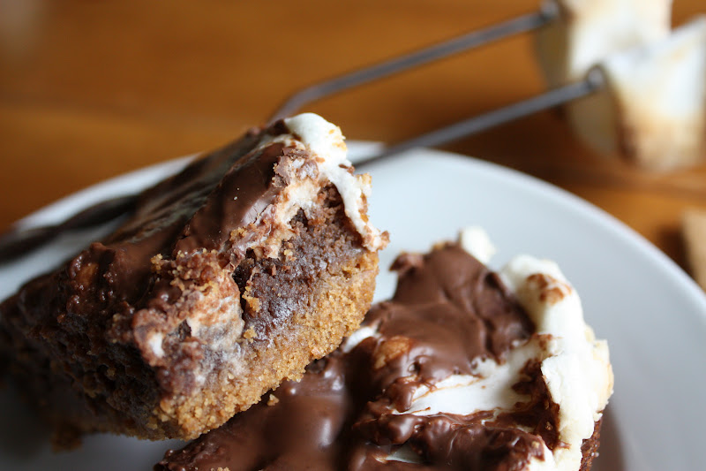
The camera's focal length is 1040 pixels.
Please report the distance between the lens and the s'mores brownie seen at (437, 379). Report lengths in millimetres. 147 mm
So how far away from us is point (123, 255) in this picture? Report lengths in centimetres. 13.9 cm
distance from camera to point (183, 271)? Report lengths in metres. 0.134 m
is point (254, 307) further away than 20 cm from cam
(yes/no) no
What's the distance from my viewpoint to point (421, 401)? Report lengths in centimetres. 14.5 cm
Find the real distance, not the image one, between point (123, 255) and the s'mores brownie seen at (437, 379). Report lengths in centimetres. 4.7 cm
